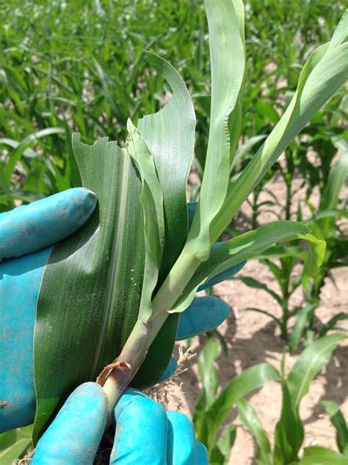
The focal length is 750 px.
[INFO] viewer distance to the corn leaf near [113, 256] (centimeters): 30.9
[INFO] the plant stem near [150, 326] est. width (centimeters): 1.0
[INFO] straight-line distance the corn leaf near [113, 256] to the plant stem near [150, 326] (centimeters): 3.4
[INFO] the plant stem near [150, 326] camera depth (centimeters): 29.6
